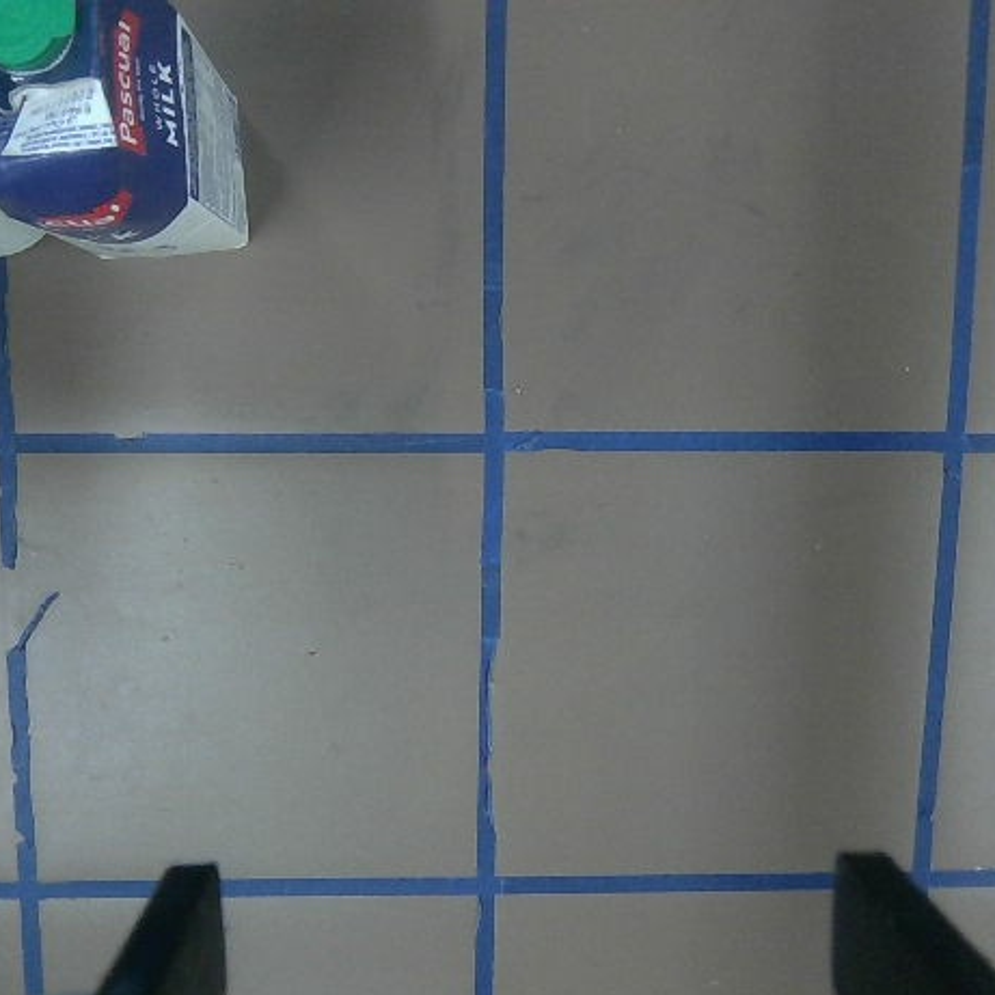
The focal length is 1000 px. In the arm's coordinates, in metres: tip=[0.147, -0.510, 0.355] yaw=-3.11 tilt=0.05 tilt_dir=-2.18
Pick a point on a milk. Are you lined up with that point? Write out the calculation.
Milk: at (106, 132)
Where the gripper would land: (454, 579)
Offset right in the picture ≈ -0.106 m
Offset up in the picture ≈ 0.165 m
Picture right, in the arm's axes = (cos(yaw), sin(yaw)) = (cos(-3.11), sin(-3.11)) = (-1.000, -0.032)
Picture up, in the arm's axes = (-sin(yaw), cos(yaw)) = (0.032, -1.000)
Move = offset right * picture right + offset up * picture up = -0.106 * (-1.000, -0.032) + 0.165 * (0.032, -1.000) = (0.111, -0.162) m
New position = tip + move = (0.147, -0.510) + (0.111, -0.162) = (0.258, -0.672) m
Length of the move = sqrt(0.111^2 + (-0.162)^2) = 0.196 m
Lined up (within 0.02 m)? 0.196 >= 0.02, so no
